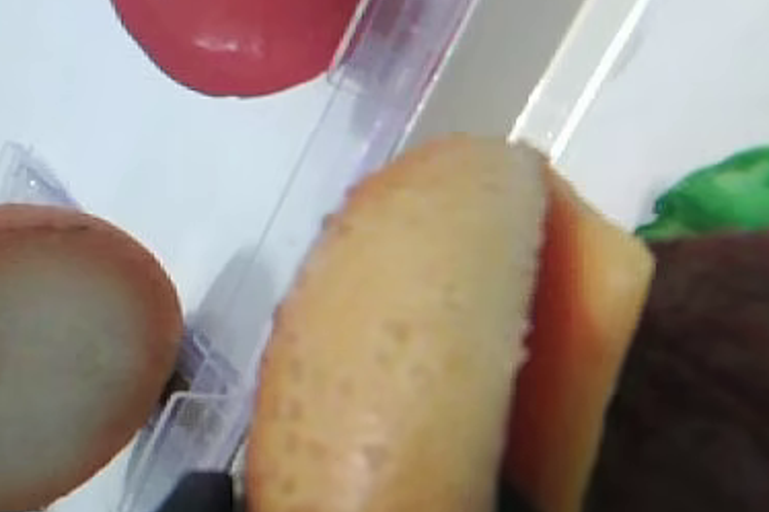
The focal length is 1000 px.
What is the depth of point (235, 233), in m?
0.306
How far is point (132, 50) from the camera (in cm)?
35.4
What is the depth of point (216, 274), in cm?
31.0
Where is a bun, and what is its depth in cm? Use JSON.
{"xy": [391, 488], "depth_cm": 8.9}
